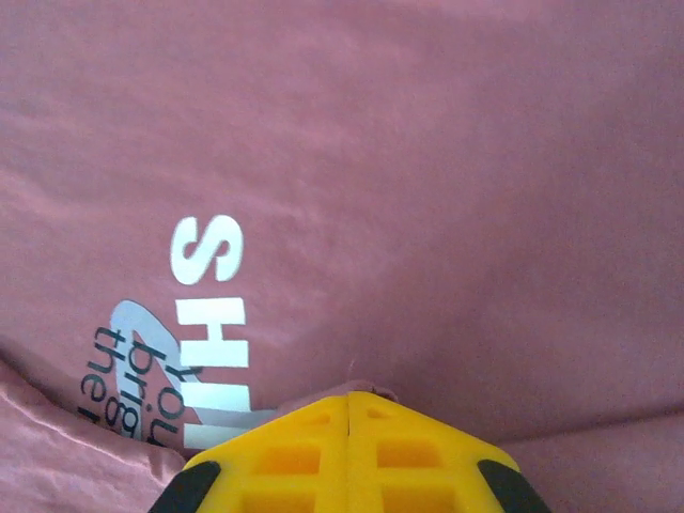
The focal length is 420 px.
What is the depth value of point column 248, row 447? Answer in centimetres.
~6.9 centimetres
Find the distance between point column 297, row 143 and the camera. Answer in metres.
~0.157 metres
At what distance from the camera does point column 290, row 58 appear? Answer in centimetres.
~15.8 centimetres
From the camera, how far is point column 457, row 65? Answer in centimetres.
~13.8 centimetres
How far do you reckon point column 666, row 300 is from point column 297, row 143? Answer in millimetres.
~129 millimetres
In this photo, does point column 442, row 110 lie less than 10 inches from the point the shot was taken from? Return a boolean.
true
